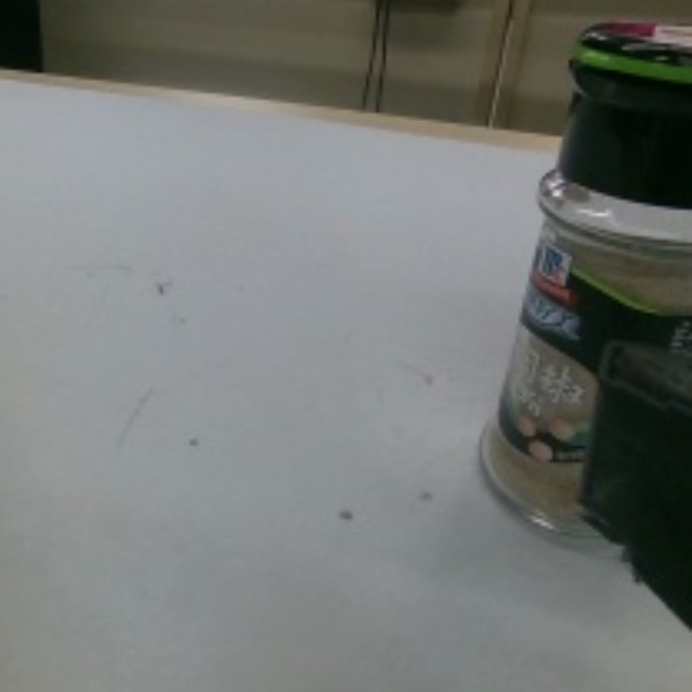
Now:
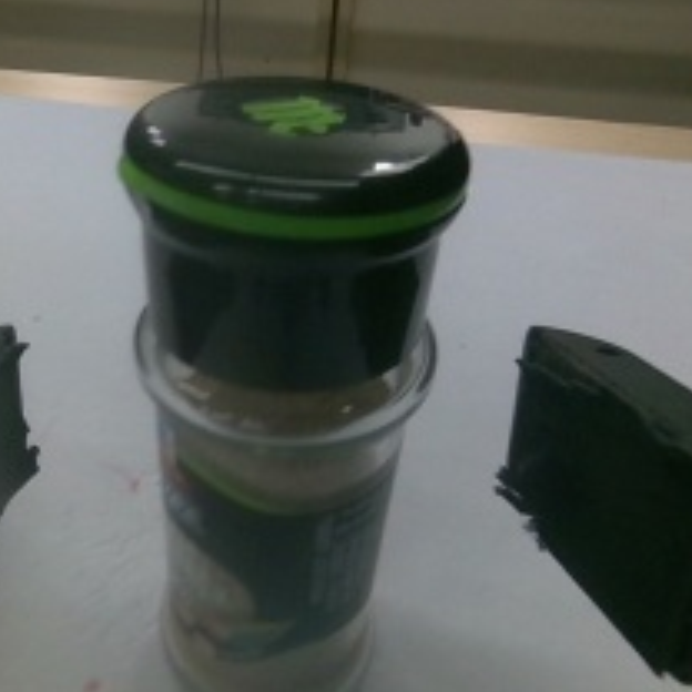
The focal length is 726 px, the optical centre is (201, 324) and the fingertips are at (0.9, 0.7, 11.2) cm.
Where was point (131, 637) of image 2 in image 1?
[450, 470]
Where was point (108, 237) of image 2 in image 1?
[352, 213]
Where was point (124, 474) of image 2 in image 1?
[420, 372]
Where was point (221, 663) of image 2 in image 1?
[552, 466]
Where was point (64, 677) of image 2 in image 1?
[402, 489]
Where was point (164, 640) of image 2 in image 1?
[483, 469]
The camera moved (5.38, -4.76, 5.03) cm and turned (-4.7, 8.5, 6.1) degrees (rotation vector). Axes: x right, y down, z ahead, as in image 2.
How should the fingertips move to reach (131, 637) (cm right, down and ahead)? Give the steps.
Same point in image 1: (450, 470)
Lens distortion: small
Without the rotation = (450, 470) rotated by (4.7, -8.5, -6.1) degrees = (343, 384)
Disparity in y = 384 − 637 = -253 px
Pixels from centre = 384 − 324 = 60 px
Depth = (focal length × move down − pixels from centre × move ahead) ÷ disparity = (726 × (-4.76) − 60 × 5.03) ÷ (-253) = (-3455.76 − 301.8) ÷ (-253) = -3757.56 ÷ (-253) = 14.9 cm
Right of the camera = (x − centre x) × depth ÷ focal length = (131 − 201) × 14.9 ÷ 726 = -1.4 cm
Down from the camera = (y − centre y) × depth ÷ focal length = (637 − 324) × 14.9 ÷ 726 = 6.4 cm
Offset = (right, down, depth) − fingertips = (-1.4, 6.4, 14.9) − (0.9, 0.7, 11.2) = (-2.3, 5.7, 3.7) cm
Between the fingers? no
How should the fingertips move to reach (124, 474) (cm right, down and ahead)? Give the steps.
Same point in image 1: (420, 372)
Lens distortion: small
Without the rotation = (420, 372) rotated by (4.7, -8.5, -6.1) degrees = (307, 295)
Disparity in x = 307 − 124 = 183 px
Pixels from centre = 307 − 201 = 106 px
Depth = (focal length × move right − pixels from centre × move ahead) ÷ disparity = (726 × 5.38 − 106 × 5.03) ÷ 183 = (3905.88 − 533.18) ÷ 183 = 3372.7 ÷ 183 = 18.4 cm
Right of the camera = (x − centre x) × depth ÷ focal length = (124 − 201) × 18.4 ÷ 726 = -2.0 cm
Down from the camera = (y − centre y) × depth ÷ focal length = (474 − 324) × 18.4 ÷ 726 = 3.8 cm
Offset = (right, down, depth) − fingertips = (-2.0, 3.8, 18.4) − (0.9, 0.7, 11.2) = (-2.9, 3.1, 7.2) cm
Between the fingers? no
